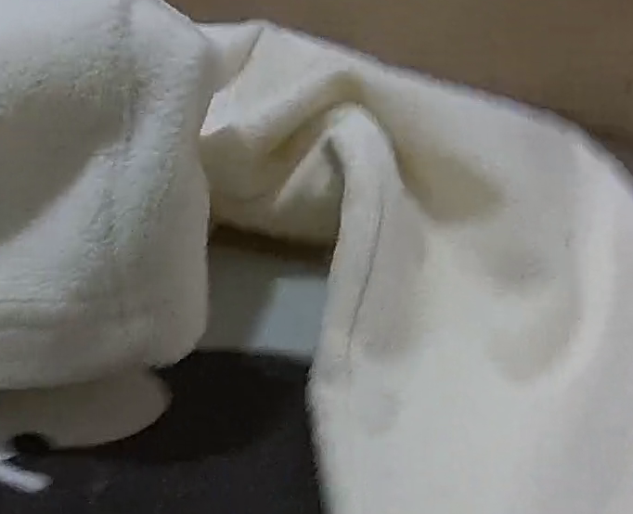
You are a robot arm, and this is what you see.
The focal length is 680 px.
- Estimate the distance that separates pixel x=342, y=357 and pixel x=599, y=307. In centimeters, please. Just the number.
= 9.7
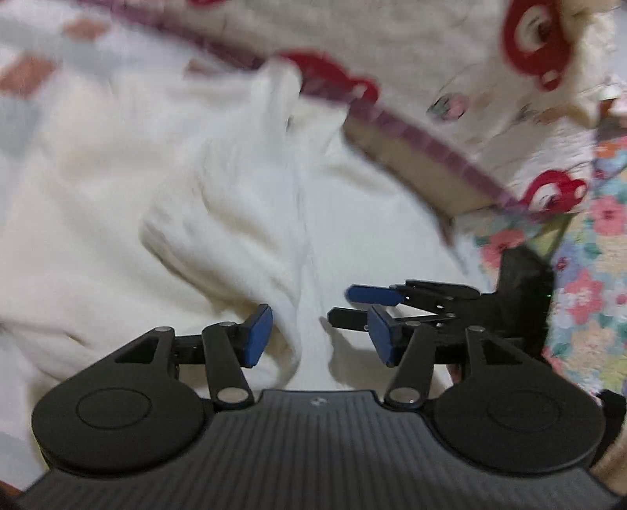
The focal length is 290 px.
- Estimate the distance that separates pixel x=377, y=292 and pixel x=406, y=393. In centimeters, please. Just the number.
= 21.2
